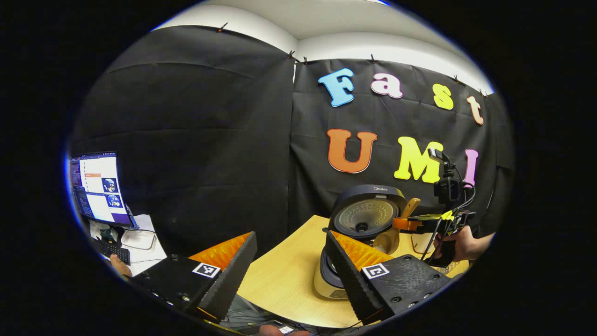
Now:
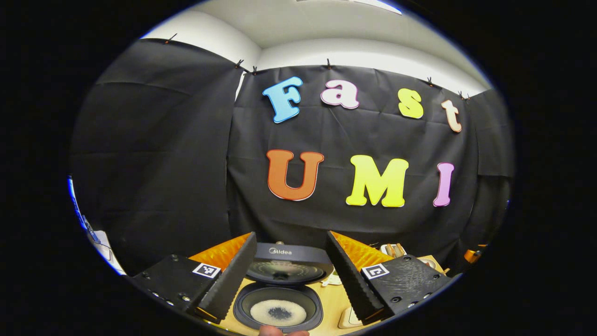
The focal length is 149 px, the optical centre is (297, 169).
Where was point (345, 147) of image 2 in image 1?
[393, 129]
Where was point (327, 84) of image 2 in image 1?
[374, 77]
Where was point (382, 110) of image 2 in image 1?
[421, 101]
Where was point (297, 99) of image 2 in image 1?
[350, 87]
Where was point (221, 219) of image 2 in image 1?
[281, 192]
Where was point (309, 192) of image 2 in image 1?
[364, 165]
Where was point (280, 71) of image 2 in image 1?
[331, 62]
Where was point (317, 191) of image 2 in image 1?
[371, 165]
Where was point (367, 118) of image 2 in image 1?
[409, 107]
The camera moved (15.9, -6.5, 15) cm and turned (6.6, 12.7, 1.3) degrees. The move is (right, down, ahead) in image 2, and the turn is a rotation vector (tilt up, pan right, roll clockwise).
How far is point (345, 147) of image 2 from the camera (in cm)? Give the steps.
Match in image 1: (393, 129)
Lens distortion: too large to triangulate
Depth ≈ 77.8 cm
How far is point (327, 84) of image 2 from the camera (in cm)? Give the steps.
Match in image 1: (374, 77)
Lens distortion: too large to triangulate
Depth ≈ 79.3 cm
